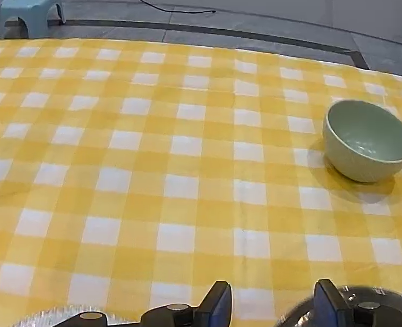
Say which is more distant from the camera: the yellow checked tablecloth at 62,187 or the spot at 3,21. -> The spot at 3,21.
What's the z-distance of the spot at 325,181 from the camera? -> 37.8 centimetres.
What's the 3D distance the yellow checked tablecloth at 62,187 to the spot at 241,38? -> 124.2 centimetres.
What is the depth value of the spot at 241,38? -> 145.4 centimetres.
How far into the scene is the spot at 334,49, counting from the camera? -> 148.5 centimetres.
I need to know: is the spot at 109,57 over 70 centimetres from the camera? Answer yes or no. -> No.
